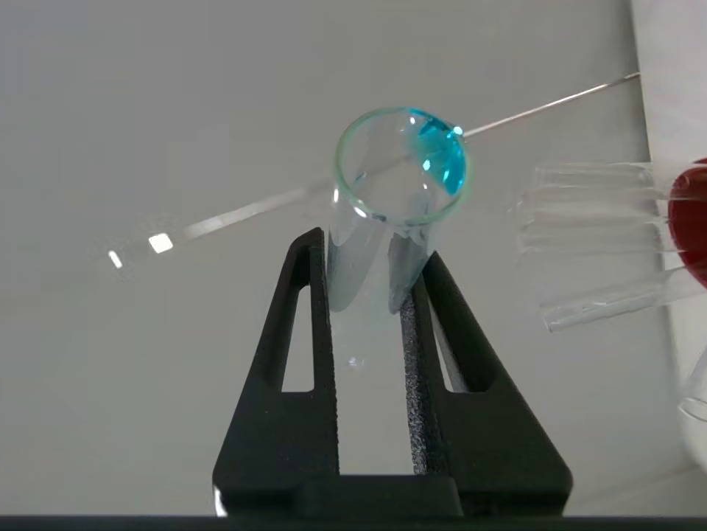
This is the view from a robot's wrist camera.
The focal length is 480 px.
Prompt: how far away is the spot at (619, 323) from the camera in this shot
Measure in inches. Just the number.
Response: 18.8

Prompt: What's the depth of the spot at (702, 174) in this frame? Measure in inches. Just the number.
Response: 9.9

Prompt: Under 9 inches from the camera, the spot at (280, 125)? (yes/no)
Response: no

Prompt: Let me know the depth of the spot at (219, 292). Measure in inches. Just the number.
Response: 16.5

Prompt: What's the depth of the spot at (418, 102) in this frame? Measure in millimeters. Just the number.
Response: 392

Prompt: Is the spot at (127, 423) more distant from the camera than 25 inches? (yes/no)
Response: no

